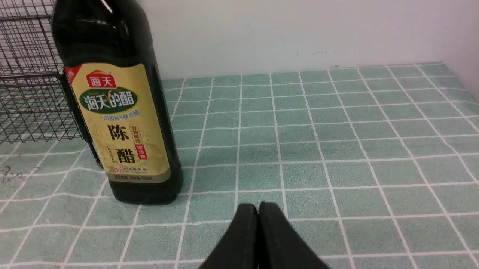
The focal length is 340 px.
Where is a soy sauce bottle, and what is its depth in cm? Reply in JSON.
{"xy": [100, 27], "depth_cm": 23.7}
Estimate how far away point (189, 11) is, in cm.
52.2
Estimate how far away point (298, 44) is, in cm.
55.2
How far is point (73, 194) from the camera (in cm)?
36.6
